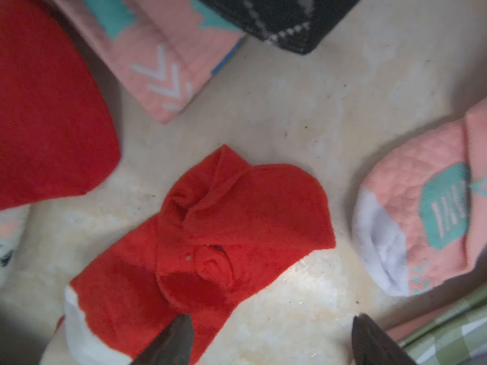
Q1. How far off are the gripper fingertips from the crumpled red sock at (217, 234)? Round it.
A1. 0.05 metres

